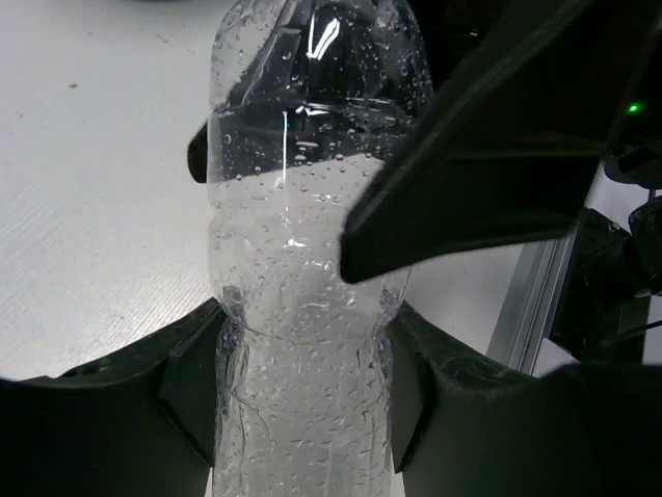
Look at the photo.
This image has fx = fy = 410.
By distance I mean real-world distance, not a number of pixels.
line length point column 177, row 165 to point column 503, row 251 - 359mm.
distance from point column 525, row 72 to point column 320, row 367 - 93mm.
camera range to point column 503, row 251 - 463mm.
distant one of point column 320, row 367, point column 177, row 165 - Point column 177, row 165.
